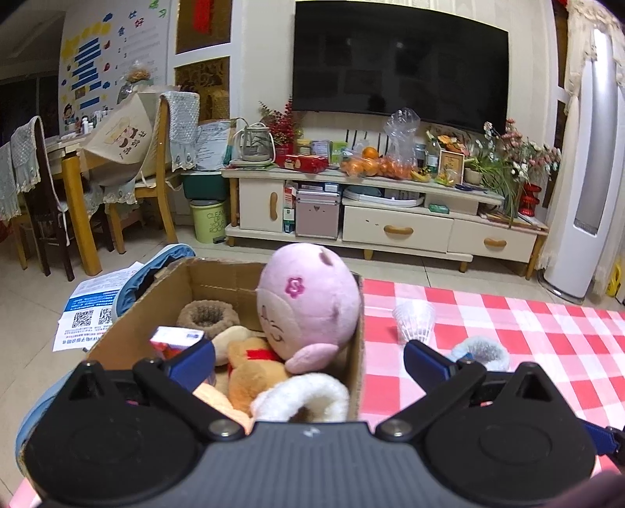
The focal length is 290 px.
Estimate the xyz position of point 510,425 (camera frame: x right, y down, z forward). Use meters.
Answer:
(0.046, 0.035, 0.049)

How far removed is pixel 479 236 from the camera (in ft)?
3.917

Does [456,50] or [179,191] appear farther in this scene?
[179,191]

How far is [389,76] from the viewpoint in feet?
3.697

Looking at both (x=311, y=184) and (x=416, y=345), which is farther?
(x=311, y=184)

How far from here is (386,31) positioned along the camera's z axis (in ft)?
3.296

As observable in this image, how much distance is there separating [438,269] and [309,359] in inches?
49.50

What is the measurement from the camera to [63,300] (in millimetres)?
994

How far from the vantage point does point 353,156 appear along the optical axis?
1.197 m

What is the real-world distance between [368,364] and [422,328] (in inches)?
3.09

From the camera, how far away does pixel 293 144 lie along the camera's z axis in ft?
4.411

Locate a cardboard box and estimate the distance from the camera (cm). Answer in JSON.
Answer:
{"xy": [177, 283], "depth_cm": 29.4}

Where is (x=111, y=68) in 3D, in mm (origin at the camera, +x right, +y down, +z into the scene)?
(-1414, -1453, 1296)

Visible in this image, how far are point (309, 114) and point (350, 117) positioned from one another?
209 mm

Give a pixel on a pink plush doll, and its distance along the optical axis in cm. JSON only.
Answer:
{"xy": [308, 300], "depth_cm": 20.6}

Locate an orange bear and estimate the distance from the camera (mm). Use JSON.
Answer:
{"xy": [255, 367], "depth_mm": 205}

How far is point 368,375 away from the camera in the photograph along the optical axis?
0.290 metres

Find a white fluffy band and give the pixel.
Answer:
(308, 396)

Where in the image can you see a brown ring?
(208, 314)

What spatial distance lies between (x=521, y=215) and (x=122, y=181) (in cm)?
206.5

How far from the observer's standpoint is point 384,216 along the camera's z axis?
1.233 metres

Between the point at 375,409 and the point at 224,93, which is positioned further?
the point at 224,93
